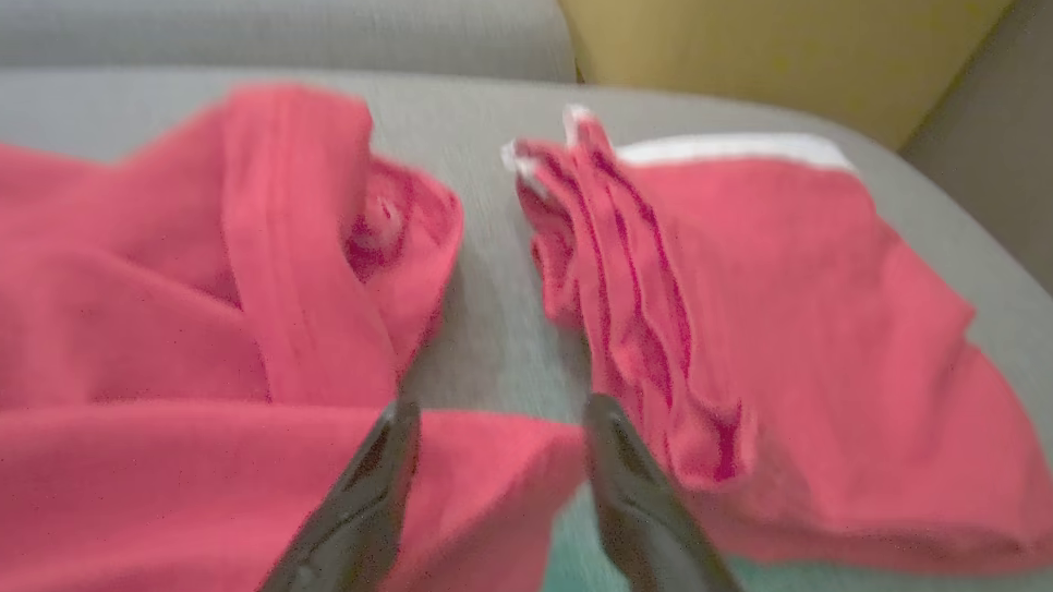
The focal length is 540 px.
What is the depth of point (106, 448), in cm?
10.1
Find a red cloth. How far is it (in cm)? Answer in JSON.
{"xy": [828, 418], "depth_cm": 14.1}
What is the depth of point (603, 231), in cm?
14.6
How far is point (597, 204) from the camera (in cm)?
15.0
